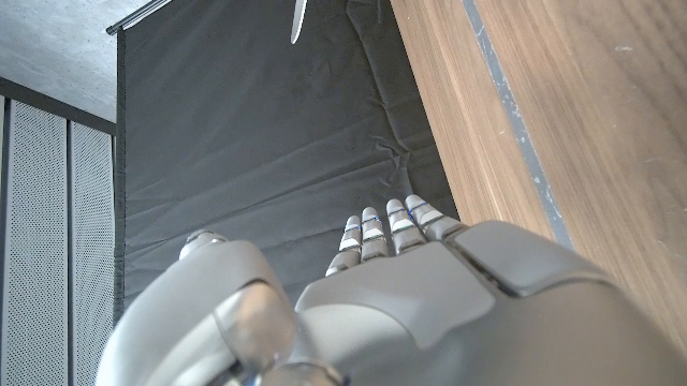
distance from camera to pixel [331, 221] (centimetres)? 54.1
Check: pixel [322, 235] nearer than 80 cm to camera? yep
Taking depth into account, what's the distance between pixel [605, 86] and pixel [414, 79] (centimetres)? 44.8
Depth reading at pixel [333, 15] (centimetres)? 62.9
